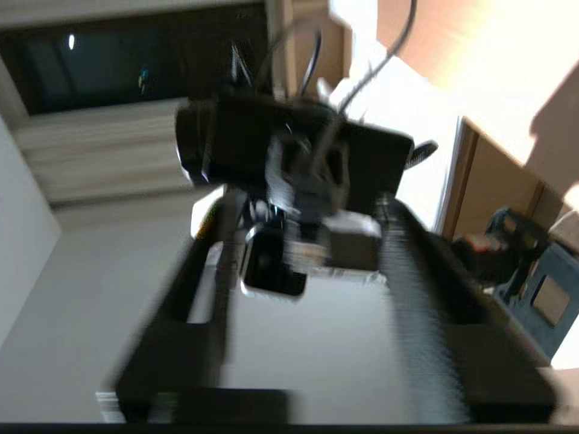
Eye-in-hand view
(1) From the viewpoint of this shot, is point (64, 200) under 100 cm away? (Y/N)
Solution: N
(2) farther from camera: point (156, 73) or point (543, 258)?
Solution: point (156, 73)
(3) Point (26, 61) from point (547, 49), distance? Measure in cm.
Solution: ~311 cm
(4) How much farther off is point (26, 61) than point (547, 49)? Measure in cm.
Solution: ~209 cm
